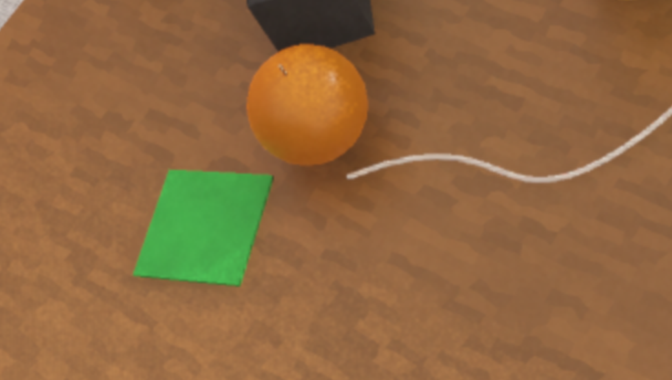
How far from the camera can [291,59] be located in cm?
94.4

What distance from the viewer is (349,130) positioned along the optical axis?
3.100 ft

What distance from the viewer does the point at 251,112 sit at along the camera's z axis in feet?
3.124

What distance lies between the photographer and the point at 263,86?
94.3cm

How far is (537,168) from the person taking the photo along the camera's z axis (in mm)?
923

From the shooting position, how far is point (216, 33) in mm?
1082

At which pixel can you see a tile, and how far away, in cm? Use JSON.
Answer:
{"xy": [203, 227], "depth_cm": 99.2}

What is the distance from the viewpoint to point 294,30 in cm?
101.2

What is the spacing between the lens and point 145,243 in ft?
3.291
